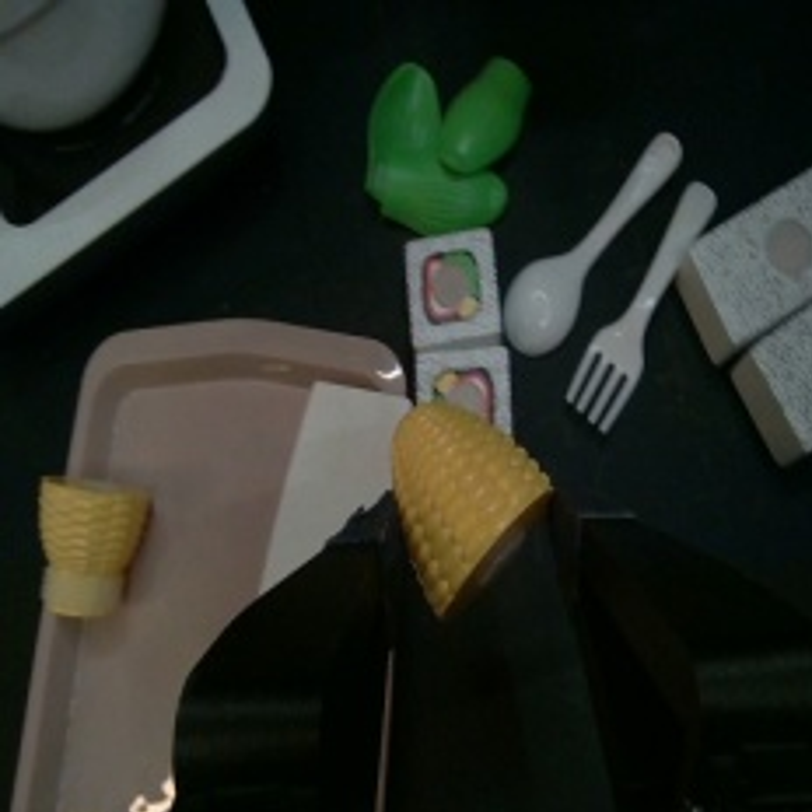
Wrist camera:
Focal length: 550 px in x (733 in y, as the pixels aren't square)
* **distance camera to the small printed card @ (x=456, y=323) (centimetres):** 21.8
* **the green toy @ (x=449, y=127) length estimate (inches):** 2.1
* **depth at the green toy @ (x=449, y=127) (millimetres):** 240
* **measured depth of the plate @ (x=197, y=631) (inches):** 8.9
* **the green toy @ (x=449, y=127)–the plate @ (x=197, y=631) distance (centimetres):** 19.3
